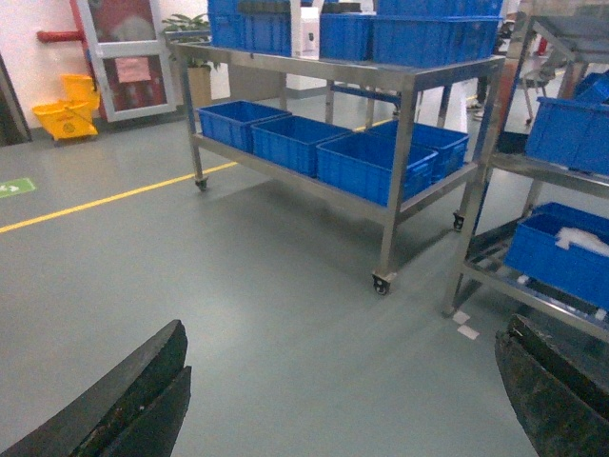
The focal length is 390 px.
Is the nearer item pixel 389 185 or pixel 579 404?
pixel 579 404

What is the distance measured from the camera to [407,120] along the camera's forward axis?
4.107 ft

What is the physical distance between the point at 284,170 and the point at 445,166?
0.744 m

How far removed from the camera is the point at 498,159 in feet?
3.863

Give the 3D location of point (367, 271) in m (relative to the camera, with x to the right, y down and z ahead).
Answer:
(0.253, 0.154, 1.796)

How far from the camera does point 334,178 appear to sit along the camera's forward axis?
5.470 feet

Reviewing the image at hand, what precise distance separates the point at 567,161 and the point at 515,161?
13.6cm

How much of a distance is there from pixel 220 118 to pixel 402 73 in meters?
1.191

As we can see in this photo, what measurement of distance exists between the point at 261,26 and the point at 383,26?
604 mm

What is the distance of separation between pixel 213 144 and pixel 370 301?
128.2cm

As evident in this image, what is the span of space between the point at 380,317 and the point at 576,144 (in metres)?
0.878

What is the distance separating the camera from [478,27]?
4.879ft

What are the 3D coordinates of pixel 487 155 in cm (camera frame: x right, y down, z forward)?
(53.9, -25.8, 118.7)

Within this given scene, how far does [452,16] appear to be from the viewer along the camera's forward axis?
4.444 ft

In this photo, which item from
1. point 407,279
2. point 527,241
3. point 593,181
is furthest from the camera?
point 407,279

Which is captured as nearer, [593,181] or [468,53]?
[593,181]

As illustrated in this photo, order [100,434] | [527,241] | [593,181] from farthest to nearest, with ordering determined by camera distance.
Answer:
[527,241]
[593,181]
[100,434]

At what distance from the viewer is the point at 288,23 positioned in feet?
5.348

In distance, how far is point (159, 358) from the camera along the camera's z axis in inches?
3.26

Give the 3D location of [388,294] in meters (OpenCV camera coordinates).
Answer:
(0.324, 0.241, 1.659)

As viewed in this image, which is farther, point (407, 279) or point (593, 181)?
point (407, 279)

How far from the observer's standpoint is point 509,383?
0.104 m

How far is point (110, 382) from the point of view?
0.077m
